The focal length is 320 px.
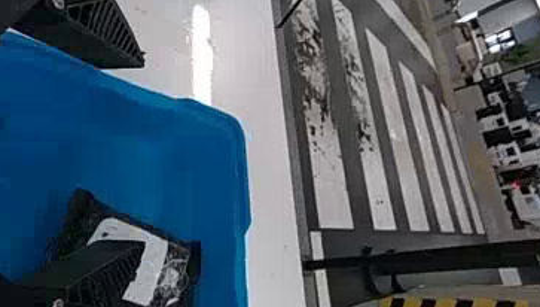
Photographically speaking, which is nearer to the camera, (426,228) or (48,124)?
(48,124)

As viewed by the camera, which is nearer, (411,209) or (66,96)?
(66,96)

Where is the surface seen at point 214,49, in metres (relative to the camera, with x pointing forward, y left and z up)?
(0.475, 0.082, 0.153)

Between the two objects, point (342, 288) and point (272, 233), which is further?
point (342, 288)

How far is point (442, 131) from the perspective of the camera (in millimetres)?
5000

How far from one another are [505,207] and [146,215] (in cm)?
790.9

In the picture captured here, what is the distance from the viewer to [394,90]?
3767mm

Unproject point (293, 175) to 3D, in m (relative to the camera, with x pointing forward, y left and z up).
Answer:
(1.825, -0.131, -0.121)

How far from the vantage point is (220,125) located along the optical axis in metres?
0.343

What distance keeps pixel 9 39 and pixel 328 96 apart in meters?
2.328

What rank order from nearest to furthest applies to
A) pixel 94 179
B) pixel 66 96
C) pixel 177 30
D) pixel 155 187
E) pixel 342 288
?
1. pixel 66 96
2. pixel 94 179
3. pixel 155 187
4. pixel 177 30
5. pixel 342 288

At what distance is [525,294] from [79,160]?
7.779 ft

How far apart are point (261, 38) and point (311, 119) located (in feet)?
5.256

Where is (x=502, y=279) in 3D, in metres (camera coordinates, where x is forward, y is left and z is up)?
(5.083, -3.580, -1.947)

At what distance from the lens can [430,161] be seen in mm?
4002

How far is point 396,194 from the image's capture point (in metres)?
2.882

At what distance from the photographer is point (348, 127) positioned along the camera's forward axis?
254.3cm

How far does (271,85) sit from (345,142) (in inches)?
77.28

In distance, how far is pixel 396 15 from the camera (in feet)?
16.427

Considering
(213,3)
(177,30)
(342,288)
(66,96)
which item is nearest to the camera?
(66,96)

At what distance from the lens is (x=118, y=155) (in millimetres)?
321

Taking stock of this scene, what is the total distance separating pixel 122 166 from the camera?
0.322 m

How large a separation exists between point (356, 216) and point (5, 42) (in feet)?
7.290
